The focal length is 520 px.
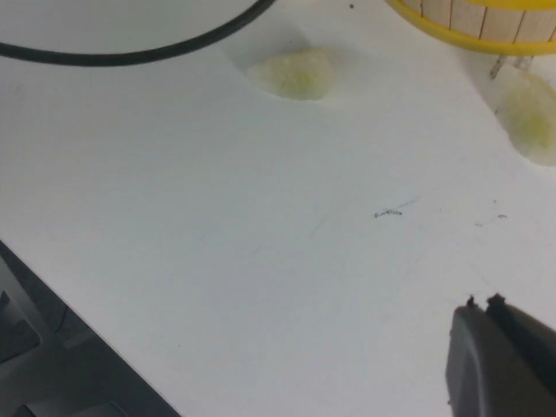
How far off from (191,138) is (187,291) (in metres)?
0.106

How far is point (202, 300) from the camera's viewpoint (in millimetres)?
348

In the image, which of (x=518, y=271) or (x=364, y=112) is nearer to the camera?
(x=518, y=271)

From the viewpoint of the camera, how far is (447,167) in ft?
1.039

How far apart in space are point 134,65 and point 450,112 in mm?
227

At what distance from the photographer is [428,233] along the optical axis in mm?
313

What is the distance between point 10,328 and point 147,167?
0.297 meters

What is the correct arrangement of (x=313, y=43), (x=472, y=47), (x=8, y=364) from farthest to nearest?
(x=8, y=364)
(x=313, y=43)
(x=472, y=47)

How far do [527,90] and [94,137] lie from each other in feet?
0.953

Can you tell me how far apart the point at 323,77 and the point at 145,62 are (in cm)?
13.8

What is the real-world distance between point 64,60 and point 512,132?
32.5 cm

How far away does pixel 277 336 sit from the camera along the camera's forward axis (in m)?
0.330

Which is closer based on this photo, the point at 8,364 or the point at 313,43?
the point at 313,43

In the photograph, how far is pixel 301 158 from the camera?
343mm

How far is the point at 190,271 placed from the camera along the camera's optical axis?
0.353m

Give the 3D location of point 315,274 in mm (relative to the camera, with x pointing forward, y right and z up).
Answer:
(329, 24, -42)

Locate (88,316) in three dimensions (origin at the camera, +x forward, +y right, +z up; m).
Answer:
(0.371, -0.134, -0.076)

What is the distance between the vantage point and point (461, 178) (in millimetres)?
313

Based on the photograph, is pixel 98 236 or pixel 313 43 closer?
pixel 313 43

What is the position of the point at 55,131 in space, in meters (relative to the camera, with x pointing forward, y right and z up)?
(0.402, -0.169, 0.058)

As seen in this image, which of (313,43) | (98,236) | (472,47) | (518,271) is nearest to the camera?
(518,271)

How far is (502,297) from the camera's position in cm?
29.7

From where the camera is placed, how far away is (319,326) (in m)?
0.323
